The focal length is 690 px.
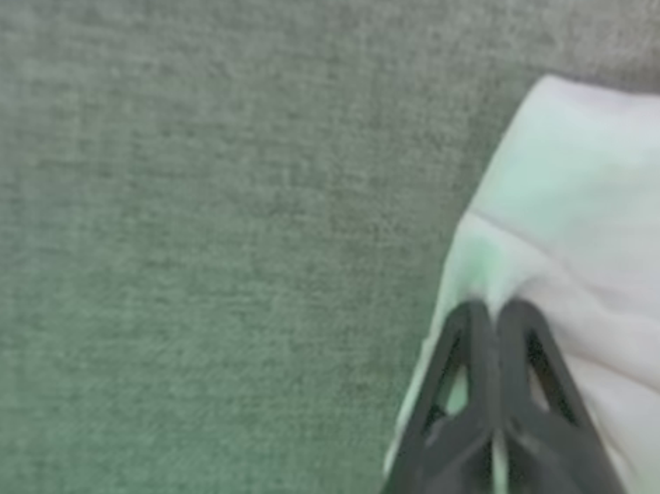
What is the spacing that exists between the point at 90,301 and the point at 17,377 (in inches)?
0.57

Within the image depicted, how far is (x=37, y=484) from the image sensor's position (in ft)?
0.355

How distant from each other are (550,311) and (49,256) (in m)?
0.067

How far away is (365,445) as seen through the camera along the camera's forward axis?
0.107 metres

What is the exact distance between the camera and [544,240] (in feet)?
0.307

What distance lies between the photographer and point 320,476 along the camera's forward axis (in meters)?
0.108

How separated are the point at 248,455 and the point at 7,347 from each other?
0.115 feet

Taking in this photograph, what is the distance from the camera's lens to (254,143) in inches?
3.71

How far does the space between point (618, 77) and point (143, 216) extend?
0.219 feet

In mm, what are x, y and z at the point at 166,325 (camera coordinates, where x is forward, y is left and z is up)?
(101, 21, -11)

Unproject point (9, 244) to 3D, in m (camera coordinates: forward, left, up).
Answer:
(0.099, 0.040, 0.001)

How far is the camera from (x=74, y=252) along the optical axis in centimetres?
9.9

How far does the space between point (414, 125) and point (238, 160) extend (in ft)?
0.076

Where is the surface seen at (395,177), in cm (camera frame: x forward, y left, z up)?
(9.5, -0.9, 1.0)

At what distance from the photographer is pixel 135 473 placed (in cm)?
10.8

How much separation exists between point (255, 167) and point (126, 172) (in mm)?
16

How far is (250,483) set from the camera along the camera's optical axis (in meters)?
0.108

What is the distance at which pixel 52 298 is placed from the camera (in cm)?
10.1
